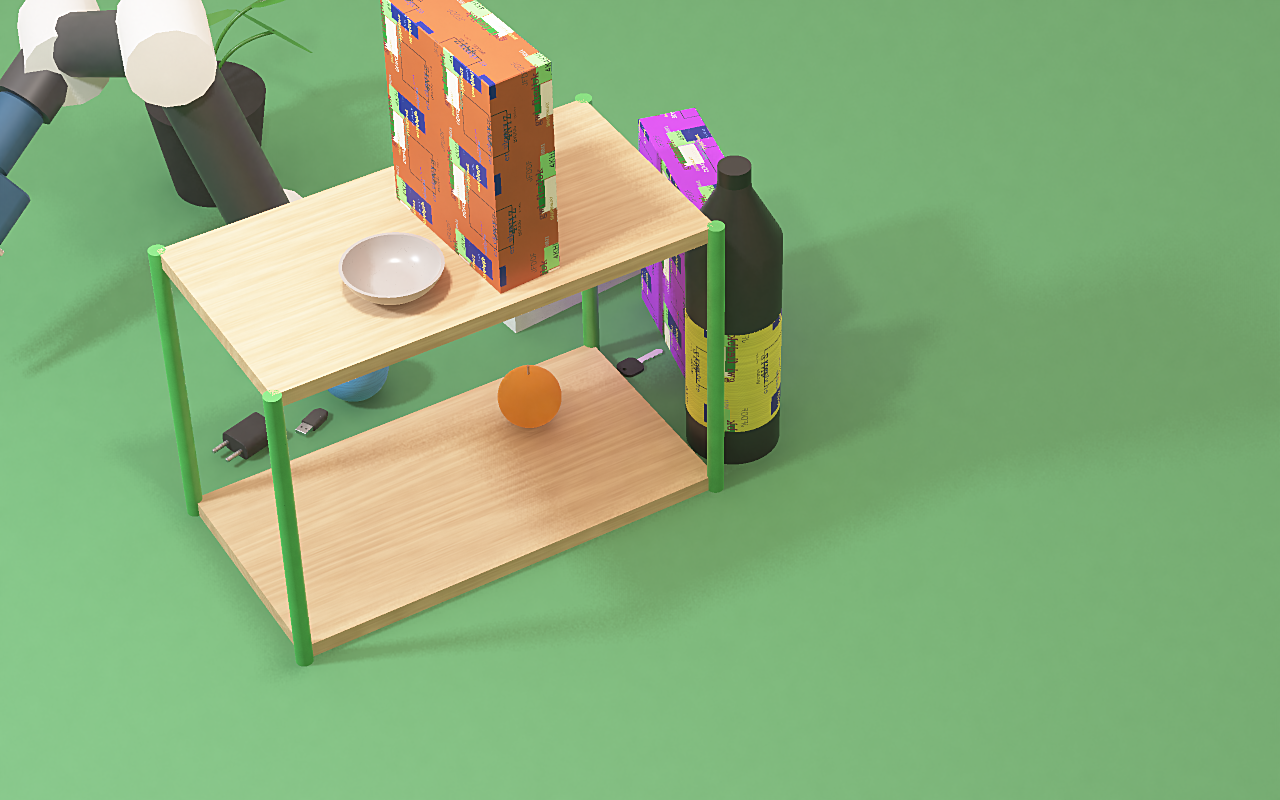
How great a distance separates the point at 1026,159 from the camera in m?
3.172

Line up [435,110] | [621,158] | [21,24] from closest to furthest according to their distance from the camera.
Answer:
1. [435,110]
2. [621,158]
3. [21,24]

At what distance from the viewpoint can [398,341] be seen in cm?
248.4

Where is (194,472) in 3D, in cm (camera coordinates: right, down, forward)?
(-40.3, 6.6, 274.0)

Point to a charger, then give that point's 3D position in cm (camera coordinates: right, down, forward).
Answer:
(245, 437), at (-36.8, 3.5, 282.5)

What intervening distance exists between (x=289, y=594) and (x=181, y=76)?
0.474 metres

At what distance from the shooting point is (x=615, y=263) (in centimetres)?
255.9

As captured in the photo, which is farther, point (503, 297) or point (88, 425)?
point (88, 425)

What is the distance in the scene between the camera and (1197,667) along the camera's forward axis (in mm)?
2608

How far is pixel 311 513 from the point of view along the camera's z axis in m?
2.751

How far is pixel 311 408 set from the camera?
9.466ft

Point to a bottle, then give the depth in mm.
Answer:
(742, 320), 2704 mm

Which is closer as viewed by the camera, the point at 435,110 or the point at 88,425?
the point at 435,110

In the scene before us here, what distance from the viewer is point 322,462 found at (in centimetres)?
280.4

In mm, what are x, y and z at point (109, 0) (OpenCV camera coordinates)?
(-600, -452, 3428)

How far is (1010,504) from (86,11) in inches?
38.05

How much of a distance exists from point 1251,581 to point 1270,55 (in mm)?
835

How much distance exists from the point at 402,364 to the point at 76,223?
0.419 m

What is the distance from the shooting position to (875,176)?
124.13 inches
